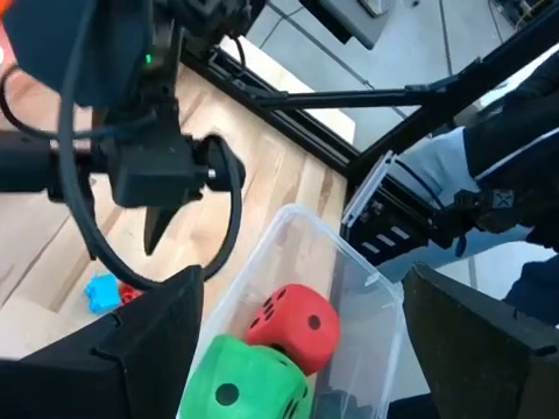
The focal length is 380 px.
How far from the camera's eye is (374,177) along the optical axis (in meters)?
0.668

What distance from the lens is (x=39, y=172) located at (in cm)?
23.9

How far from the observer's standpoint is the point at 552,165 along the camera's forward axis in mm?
641

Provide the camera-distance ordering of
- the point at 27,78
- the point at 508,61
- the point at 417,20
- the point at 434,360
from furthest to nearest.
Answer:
1. the point at 417,20
2. the point at 508,61
3. the point at 27,78
4. the point at 434,360

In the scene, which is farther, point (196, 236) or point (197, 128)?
point (197, 128)

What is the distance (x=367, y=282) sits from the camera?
0.456 meters

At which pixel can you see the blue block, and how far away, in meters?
(103,292), 0.363 meters

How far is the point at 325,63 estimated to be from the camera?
8.284 ft

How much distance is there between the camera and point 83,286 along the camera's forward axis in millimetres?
383

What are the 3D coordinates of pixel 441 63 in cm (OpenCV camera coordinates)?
(166.3, -149.9, 391.9)

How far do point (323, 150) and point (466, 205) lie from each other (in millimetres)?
307

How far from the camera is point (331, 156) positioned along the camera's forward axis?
0.710m

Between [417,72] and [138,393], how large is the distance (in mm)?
3786

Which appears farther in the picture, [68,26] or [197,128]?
[197,128]

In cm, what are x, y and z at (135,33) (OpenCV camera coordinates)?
(-6.9, -8.4, 17.7)

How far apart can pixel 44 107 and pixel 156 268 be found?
0.783 feet

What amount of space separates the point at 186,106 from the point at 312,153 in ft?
0.805

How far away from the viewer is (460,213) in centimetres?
77.1
